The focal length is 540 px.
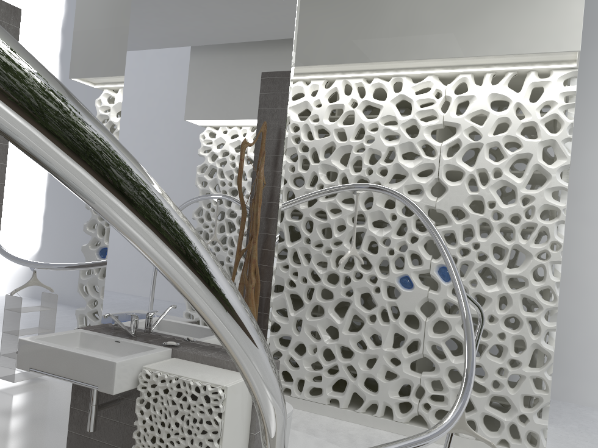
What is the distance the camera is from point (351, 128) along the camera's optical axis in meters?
4.96

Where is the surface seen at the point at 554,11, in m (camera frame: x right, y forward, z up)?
(1.85, 3.90, 1.54)

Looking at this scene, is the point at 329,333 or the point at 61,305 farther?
the point at 61,305

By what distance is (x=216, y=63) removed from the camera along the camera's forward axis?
9.54 feet

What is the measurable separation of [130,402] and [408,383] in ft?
8.48

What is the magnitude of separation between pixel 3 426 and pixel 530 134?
5042 millimetres

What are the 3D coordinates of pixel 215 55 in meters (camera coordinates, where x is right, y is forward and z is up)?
(-0.45, 2.91, 0.91)

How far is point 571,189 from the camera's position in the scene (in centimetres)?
619

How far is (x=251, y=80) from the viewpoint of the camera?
2.81 m

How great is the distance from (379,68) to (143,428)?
3559mm

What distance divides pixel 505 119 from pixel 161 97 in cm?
281

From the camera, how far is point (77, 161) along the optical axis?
0.43 metres

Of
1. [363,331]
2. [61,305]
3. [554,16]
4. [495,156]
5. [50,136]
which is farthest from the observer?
[61,305]

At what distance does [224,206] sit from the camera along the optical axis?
2.84 metres

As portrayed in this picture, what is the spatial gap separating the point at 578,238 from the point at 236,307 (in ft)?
20.8

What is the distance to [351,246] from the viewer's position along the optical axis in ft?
13.8

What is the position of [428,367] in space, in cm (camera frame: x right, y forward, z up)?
(126, 526, -140)

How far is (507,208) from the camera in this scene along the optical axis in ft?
14.3

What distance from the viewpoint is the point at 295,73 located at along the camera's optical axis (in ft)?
17.0

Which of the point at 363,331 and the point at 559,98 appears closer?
the point at 559,98

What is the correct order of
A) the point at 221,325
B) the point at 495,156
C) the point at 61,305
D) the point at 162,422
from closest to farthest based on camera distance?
the point at 221,325
the point at 162,422
the point at 495,156
the point at 61,305

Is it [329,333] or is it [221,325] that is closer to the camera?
[221,325]

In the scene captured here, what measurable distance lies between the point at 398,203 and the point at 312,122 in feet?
3.82
